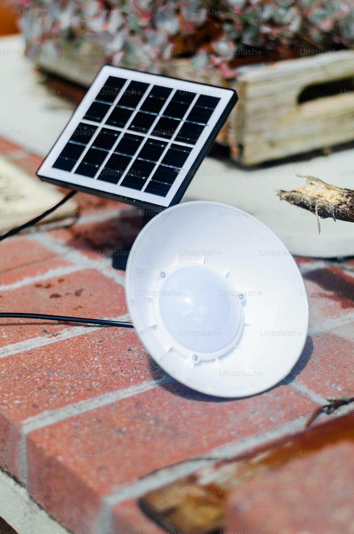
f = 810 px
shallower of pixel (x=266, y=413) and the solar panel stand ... pixel (x=266, y=413)
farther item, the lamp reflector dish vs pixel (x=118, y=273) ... pixel (x=118, y=273)
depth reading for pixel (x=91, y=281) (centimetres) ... 84
